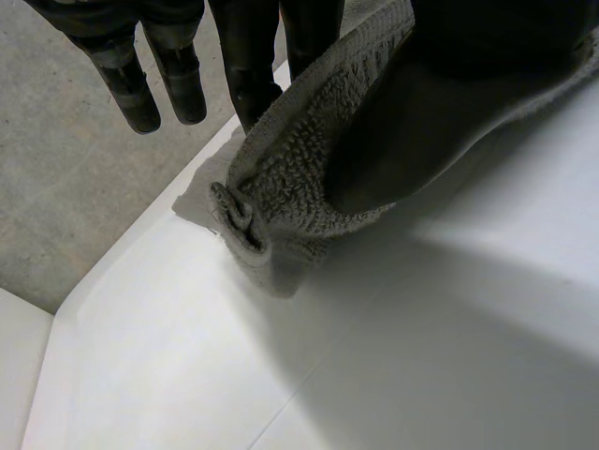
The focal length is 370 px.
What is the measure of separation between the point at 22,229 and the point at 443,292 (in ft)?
2.054

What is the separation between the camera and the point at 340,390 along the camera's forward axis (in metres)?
0.134

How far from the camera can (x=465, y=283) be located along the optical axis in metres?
0.129

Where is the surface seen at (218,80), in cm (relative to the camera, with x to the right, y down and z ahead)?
(-14.1, -25.5, 63.0)

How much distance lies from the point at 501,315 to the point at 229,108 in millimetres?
615

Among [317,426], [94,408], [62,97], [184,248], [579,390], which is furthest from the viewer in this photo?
[62,97]

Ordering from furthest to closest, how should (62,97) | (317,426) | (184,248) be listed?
(62,97), (184,248), (317,426)

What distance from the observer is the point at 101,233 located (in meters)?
0.599

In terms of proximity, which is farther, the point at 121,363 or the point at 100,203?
the point at 100,203

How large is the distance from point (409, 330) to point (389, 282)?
0.025 metres

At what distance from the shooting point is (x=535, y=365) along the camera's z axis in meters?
0.100

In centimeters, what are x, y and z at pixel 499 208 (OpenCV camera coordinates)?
(7.6, -0.7, 14.0)

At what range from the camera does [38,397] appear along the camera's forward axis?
1.142ft

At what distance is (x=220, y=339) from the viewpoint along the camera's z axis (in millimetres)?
205

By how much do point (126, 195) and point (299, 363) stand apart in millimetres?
542

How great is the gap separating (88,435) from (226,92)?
549 millimetres

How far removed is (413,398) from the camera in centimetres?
11.5

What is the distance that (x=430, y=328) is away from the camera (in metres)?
0.126

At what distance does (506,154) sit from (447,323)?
0.080 metres

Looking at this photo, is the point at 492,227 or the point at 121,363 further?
the point at 121,363

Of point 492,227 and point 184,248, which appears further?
point 184,248

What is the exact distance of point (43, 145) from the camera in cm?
53.6

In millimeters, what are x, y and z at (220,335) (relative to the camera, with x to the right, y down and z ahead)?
(-45, 61, 208)
